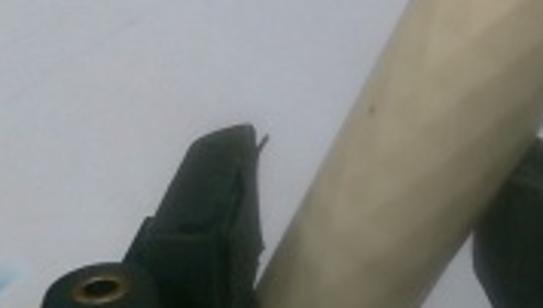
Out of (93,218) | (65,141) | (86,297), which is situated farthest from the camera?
(65,141)

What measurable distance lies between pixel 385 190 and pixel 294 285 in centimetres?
1.9

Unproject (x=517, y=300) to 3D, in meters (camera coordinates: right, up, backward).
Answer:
(0.032, -0.019, -0.084)

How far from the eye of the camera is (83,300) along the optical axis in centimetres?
7.0

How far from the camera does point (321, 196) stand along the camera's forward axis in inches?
3.41

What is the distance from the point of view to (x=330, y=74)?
11.02 inches

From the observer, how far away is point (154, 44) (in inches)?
11.82

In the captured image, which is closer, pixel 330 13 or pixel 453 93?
pixel 453 93

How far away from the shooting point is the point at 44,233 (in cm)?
23.8

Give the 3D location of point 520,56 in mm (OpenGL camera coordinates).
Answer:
(28, 11, -73)

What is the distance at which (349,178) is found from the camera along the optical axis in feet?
0.274

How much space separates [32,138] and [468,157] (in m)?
0.223

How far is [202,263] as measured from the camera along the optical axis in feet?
0.243

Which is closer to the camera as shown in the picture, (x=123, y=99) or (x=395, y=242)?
(x=395, y=242)

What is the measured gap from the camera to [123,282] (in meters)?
0.072

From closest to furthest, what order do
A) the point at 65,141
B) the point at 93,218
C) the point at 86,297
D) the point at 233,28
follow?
the point at 86,297, the point at 93,218, the point at 65,141, the point at 233,28

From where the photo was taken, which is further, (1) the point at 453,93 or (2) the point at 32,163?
(2) the point at 32,163

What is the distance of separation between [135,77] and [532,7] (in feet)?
0.761

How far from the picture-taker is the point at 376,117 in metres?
0.081

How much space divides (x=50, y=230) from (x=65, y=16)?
121 millimetres

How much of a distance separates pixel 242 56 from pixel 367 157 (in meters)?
0.215

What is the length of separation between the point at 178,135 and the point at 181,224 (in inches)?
7.47

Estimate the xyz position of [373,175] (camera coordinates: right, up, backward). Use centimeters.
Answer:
(1.3, -0.3, -8.1)
